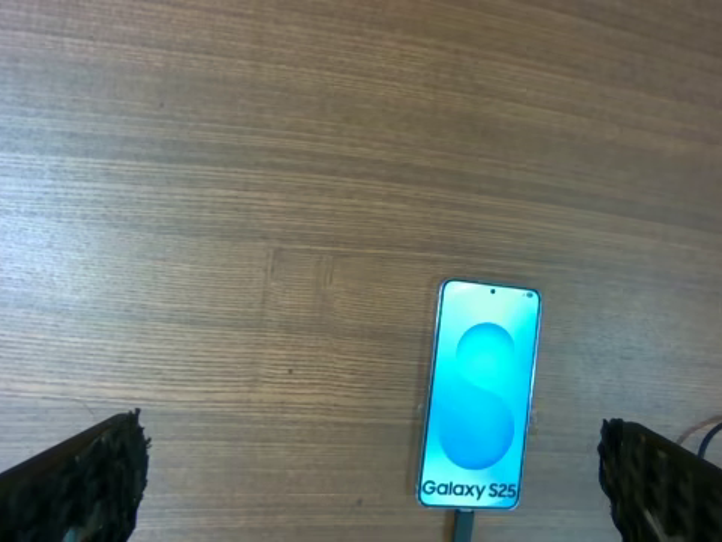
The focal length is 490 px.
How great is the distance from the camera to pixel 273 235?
0.990 ft

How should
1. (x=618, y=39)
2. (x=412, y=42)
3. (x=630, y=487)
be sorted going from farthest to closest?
(x=618, y=39)
(x=412, y=42)
(x=630, y=487)

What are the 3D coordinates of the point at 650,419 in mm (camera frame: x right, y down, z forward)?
(210, 107, 341)

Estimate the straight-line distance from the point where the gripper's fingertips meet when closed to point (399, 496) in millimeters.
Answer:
243

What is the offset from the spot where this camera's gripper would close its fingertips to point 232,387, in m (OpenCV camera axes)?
(-0.080, 0.036, 0.201)

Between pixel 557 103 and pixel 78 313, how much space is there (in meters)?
0.33

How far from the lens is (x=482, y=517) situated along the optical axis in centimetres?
31.9

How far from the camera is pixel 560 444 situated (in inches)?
12.95

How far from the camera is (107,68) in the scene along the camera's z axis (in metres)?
0.29

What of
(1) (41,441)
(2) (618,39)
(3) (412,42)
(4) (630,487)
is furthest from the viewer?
(2) (618,39)

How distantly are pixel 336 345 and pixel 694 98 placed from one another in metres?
0.32

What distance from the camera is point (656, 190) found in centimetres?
34.6

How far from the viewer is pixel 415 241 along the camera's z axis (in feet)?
1.04

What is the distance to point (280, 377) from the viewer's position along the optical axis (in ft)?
0.98

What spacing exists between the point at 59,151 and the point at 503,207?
0.27 m

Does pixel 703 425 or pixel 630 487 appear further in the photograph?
pixel 703 425

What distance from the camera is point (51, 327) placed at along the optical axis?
28.1 cm

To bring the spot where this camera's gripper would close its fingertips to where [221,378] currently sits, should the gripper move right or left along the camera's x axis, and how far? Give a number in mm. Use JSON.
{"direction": "left", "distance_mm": 86}

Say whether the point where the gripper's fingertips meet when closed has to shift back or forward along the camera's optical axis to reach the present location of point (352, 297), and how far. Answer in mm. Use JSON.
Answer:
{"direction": "forward", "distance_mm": 213}

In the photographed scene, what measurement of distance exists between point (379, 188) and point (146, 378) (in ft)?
0.59

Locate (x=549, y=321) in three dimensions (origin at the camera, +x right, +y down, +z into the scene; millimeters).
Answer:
(130, 35, 330)

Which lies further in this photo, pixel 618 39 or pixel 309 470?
pixel 618 39

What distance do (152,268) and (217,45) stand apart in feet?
0.46

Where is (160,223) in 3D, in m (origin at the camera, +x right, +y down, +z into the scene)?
(-0.118, -0.028, 0.292)

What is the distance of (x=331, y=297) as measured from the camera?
1.005 feet

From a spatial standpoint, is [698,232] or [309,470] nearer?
[309,470]

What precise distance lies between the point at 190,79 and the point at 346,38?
10.0 centimetres
